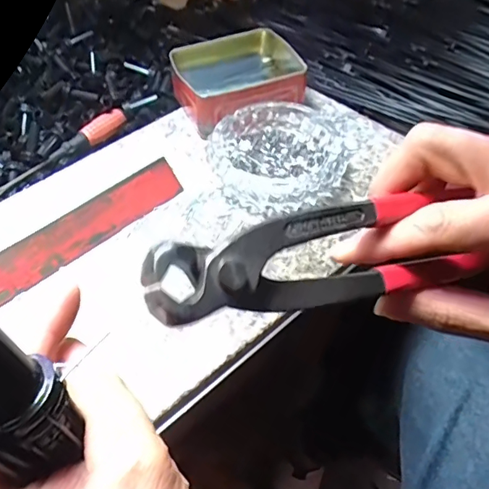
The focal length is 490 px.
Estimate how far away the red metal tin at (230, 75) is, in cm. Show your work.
Endpoints: (176, 100), (299, 55)
Real size ≈ 13.6 cm
Size in the image = √((299 - 176)² + (100 - 55)²) = 131 px
Depth = focal length · real size / size in the image = 490 · 13.6 / 131 = 50.9 cm
